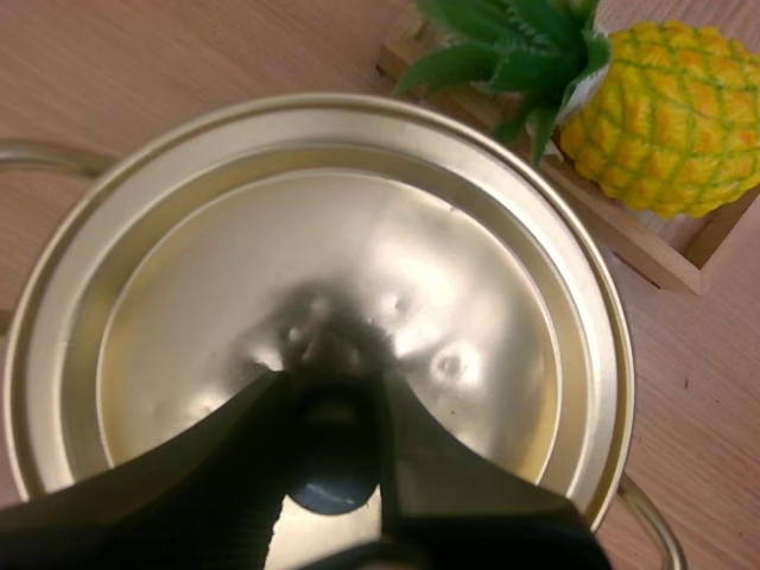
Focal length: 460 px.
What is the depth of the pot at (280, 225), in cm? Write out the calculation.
Real span ≈ 16.0 cm
Edges: (28, 279), (629, 344)
Apparent span = √((629 - 28)² + (344 - 279)²) = 605 px
Distance from the camera = focal length · real span / apparent span = 460 · 16.0 / 605 = 12.2 cm
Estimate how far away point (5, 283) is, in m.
0.184
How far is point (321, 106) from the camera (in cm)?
11.5
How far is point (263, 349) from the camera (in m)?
0.130
